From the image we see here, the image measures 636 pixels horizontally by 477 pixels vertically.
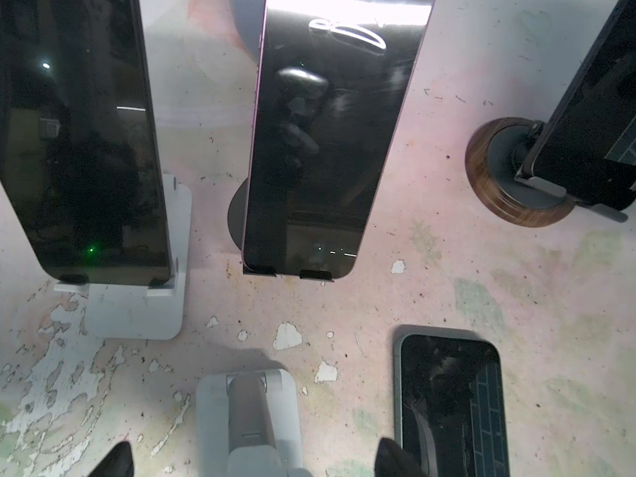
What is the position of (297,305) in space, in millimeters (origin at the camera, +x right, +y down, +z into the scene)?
(-17, 47, 234)

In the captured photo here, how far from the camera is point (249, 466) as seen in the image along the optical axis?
118 mm

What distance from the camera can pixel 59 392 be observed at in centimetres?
17.5

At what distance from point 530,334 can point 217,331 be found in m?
0.234

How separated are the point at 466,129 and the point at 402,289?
154 mm

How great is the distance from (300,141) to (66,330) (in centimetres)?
19.4

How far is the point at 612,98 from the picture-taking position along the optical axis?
0.241 m

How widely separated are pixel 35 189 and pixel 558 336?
1.153 feet

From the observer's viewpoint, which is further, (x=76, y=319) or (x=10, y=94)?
(x=76, y=319)

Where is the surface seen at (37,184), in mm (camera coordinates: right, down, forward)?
(-124, -23, 121)

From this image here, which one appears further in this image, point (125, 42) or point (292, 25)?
point (292, 25)

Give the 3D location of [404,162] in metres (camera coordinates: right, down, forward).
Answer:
(0.068, -0.058, 0.297)

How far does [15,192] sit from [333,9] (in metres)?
0.159

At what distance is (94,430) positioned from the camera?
0.173 meters

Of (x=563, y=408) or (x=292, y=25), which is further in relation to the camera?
(x=563, y=408)

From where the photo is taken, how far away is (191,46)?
0.939 feet

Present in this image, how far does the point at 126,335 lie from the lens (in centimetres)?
19.0

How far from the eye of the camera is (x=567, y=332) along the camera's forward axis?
0.281 metres

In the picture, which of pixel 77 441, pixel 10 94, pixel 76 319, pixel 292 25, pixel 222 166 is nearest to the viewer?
pixel 10 94

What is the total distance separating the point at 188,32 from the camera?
29.1 centimetres

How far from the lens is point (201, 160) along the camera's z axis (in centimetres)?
25.2

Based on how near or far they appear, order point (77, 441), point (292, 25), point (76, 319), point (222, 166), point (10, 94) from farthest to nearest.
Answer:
point (222, 166), point (76, 319), point (77, 441), point (292, 25), point (10, 94)

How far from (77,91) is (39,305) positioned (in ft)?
0.538
